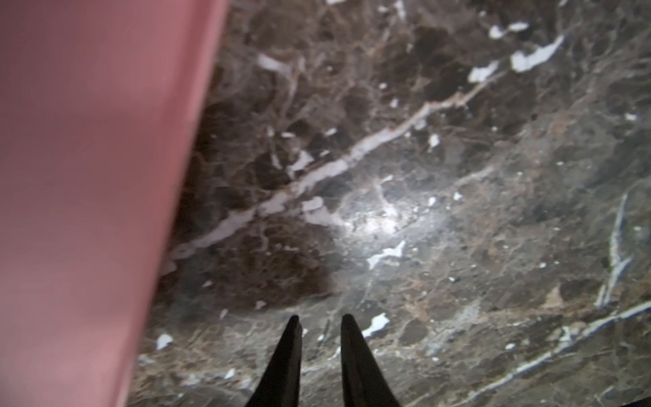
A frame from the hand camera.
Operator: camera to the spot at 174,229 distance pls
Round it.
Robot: 3 inches
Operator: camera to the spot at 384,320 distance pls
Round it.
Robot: 5 inches
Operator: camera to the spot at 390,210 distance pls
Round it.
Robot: 4 inches
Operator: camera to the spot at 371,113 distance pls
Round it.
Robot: 3 inches
